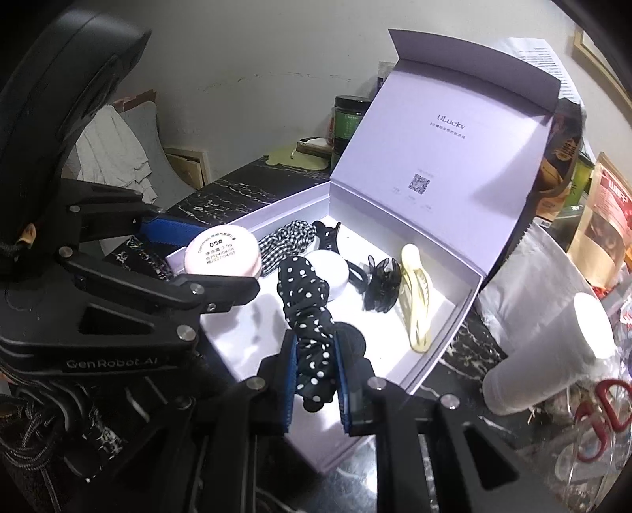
- Compare the depth of the surface at (448, 145) and the surface at (372, 70). Which is farther? Tell me briefly.
- the surface at (372, 70)
- what depth is the surface at (417, 206) at
No need to be exact. Tell me briefly.
- Roughly 9 in.
- Compare the surface at (243, 367) with the surface at (403, 184): which one is closer to the camera? Tell me briefly.
- the surface at (243, 367)
